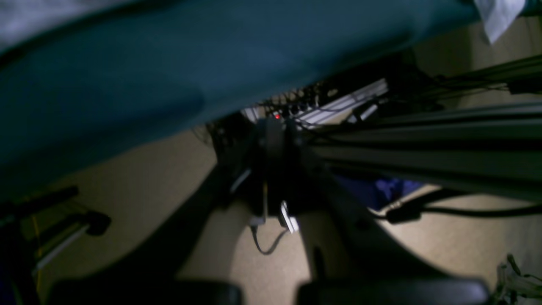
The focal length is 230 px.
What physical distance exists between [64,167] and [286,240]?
0.954m

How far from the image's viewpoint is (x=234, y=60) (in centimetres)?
15.5

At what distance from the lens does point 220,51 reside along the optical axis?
15.2cm

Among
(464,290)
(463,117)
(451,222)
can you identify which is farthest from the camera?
(451,222)

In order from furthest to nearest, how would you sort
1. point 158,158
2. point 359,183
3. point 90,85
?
point 158,158 > point 359,183 > point 90,85

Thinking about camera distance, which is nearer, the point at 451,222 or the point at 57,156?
the point at 57,156

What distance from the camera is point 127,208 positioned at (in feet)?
2.956

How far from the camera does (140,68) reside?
0.453 ft

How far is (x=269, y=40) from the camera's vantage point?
0.161m

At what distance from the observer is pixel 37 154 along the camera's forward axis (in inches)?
4.99

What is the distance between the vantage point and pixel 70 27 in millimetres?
126

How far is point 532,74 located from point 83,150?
112.9 cm

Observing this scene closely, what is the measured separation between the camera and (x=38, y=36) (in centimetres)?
12.1

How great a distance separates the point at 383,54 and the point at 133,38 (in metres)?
0.200

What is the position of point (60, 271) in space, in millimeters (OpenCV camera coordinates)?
(-804, 436, 843)

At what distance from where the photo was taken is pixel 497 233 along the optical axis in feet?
4.828

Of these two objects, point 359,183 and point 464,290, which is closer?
point 464,290

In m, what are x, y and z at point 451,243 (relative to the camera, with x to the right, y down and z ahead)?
(1.041, 0.526, 1.349)

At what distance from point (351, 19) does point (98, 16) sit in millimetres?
169

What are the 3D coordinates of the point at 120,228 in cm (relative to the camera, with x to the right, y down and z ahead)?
(-60.8, 28.7, 89.9)

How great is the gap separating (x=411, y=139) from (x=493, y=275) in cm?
196.1

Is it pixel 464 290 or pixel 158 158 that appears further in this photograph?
pixel 158 158
